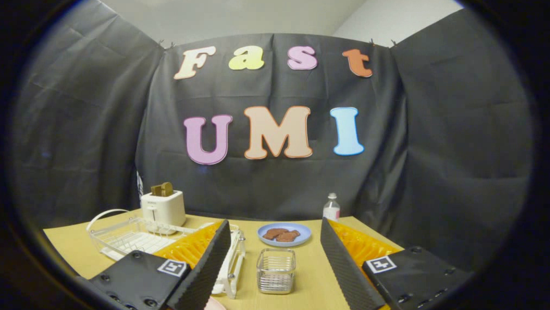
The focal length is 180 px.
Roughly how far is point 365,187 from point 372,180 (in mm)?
64

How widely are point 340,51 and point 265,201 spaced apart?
1230 millimetres

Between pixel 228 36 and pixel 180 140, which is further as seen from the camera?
pixel 228 36

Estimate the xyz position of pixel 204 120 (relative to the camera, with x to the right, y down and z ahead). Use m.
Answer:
(-0.400, -0.223, 0.942)

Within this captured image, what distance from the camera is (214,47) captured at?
1.013 m

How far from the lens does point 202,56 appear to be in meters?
0.999

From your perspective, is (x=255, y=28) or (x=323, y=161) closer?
(x=323, y=161)

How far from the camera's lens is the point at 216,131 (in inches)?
36.80

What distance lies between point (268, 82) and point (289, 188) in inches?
27.52

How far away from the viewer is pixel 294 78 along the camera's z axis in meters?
0.973

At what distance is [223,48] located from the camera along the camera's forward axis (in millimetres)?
1013

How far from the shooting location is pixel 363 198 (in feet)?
2.840

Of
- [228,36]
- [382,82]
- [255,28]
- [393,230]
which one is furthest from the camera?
[255,28]

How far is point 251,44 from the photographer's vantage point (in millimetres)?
1014

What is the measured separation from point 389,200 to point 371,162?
0.280 metres

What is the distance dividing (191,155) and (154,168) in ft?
0.853

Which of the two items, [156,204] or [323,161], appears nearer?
[156,204]

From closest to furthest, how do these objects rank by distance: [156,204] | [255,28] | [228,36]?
1. [156,204]
2. [228,36]
3. [255,28]

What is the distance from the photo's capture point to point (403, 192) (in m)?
0.850

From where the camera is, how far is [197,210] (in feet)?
2.918

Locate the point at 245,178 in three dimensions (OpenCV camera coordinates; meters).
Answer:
(-0.156, 0.143, 0.911)

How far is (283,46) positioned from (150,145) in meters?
1.133

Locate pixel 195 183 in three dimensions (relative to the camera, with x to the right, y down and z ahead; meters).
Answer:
(-0.440, 0.182, 0.900)
